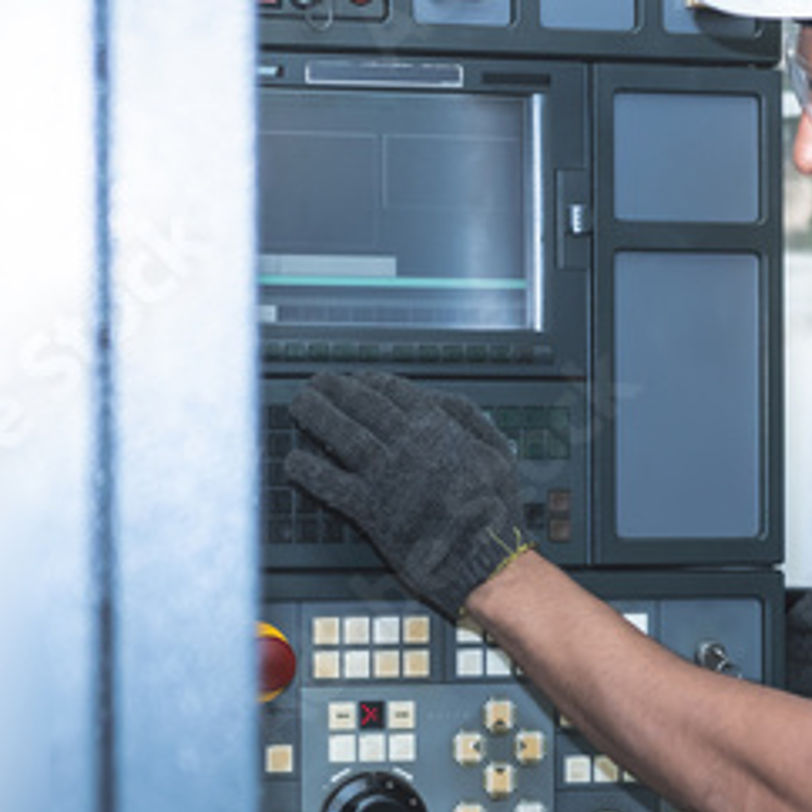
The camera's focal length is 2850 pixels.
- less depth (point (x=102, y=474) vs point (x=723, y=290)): point (x=102, y=474)
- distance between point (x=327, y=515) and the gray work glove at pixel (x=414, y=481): 0.12 metres
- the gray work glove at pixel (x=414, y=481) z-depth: 1.90 metres
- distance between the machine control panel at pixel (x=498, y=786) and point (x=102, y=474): 0.85 metres
